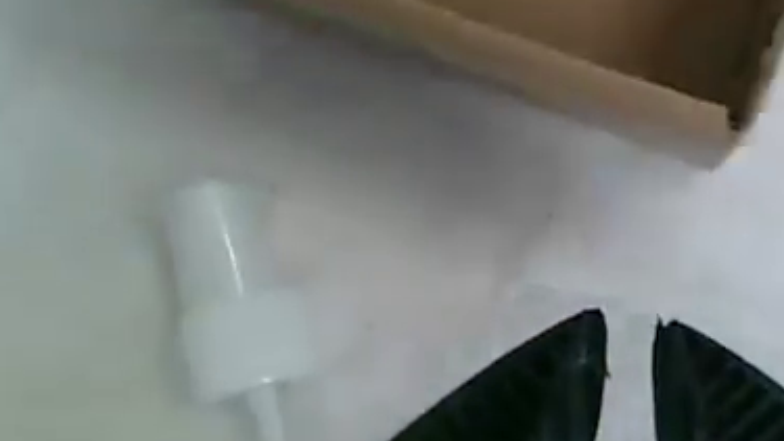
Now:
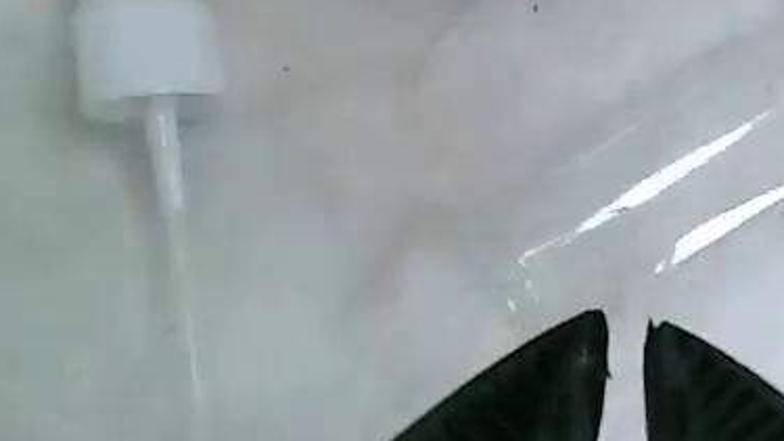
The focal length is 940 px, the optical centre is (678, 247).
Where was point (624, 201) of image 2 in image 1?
hidden
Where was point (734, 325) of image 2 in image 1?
out of view
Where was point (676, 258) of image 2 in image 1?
out of view
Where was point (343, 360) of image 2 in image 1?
out of view
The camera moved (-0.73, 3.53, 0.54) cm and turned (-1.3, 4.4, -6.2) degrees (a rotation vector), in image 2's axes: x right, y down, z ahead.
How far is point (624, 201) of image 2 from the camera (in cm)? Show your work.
Same point in image 1: hidden, so can't triangulate
Estimated depth ~ 18.7 cm
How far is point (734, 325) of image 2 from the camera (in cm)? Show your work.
Same point in image 1: out of view, so can't triangulate
Estimated depth ~ 18.8 cm
